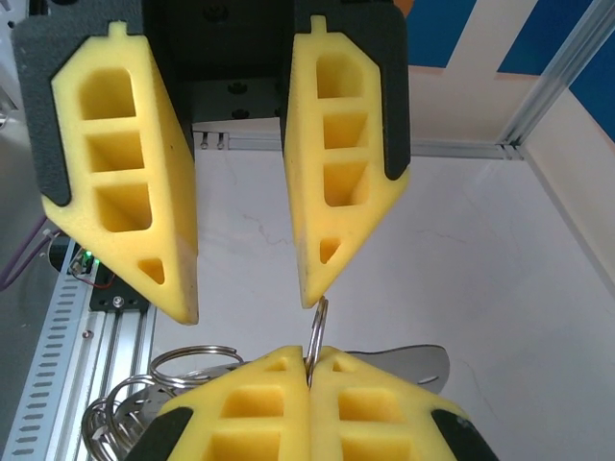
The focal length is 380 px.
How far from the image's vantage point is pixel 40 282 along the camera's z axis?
1.596 feet

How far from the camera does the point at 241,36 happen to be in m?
0.106

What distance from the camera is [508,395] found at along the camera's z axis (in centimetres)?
48.8

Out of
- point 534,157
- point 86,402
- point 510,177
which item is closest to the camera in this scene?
point 86,402

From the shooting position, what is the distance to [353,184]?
0.093 metres

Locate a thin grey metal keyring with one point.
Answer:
(316, 332)

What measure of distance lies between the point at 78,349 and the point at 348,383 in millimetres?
480

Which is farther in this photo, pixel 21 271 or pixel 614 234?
pixel 614 234

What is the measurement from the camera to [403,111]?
0.283ft

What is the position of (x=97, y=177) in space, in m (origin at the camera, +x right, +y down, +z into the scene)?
(-0.043, -0.011, 0.077)

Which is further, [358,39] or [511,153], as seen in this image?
[511,153]

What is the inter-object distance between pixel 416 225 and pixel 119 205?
60.0 centimetres

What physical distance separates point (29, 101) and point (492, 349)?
0.581m

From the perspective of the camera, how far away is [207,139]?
0.707m

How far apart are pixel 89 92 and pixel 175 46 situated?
37 mm

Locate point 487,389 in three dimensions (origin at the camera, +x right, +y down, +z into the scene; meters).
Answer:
(0.238, 0.208, 0.489)

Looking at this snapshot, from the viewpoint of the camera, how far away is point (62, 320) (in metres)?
0.463

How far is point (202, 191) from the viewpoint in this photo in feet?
2.015
